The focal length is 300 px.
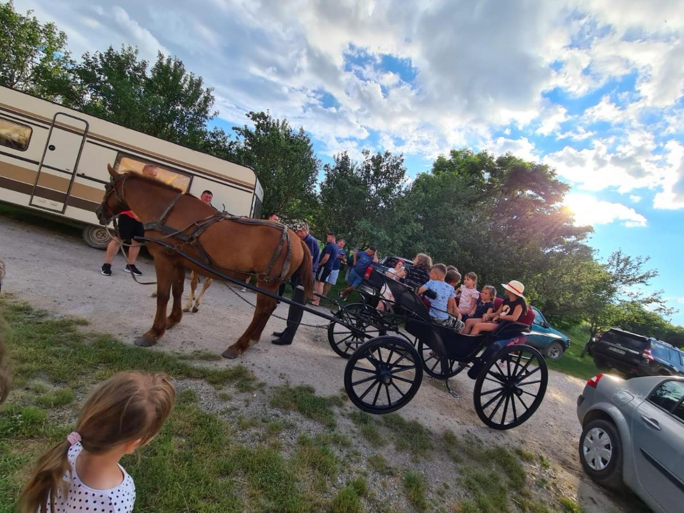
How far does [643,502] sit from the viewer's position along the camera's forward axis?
10.8 feet

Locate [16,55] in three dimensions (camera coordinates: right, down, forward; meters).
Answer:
(-15.28, -9.44, 13.88)

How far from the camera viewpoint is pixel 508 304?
171 inches

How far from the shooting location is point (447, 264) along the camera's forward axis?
1205 centimetres

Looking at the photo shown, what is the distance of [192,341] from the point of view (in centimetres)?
418

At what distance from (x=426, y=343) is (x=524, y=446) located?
71.6 inches

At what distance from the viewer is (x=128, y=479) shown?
3.84 ft

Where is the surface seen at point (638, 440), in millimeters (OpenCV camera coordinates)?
(3148, 1957, 3133)

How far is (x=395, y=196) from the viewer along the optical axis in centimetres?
1138

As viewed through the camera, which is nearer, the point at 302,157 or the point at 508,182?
the point at 302,157

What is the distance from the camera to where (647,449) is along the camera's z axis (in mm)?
3023

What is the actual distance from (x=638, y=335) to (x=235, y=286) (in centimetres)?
1314

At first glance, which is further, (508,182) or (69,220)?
(508,182)

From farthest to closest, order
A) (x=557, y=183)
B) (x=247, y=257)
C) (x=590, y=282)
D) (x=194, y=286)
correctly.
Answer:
(x=557, y=183) → (x=590, y=282) → (x=194, y=286) → (x=247, y=257)

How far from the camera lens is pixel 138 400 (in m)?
1.08

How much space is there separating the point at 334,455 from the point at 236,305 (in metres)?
4.39

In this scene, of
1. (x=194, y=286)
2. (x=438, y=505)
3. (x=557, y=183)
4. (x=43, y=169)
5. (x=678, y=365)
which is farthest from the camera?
(x=557, y=183)

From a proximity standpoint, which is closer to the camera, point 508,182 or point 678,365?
point 678,365

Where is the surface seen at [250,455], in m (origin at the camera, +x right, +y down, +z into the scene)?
(-0.74, 1.61, 2.39)

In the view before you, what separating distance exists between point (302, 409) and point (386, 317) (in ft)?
6.07

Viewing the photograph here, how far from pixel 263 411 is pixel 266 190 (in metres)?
9.91

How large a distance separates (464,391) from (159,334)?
16.2 feet

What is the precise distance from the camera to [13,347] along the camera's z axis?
2.90 metres
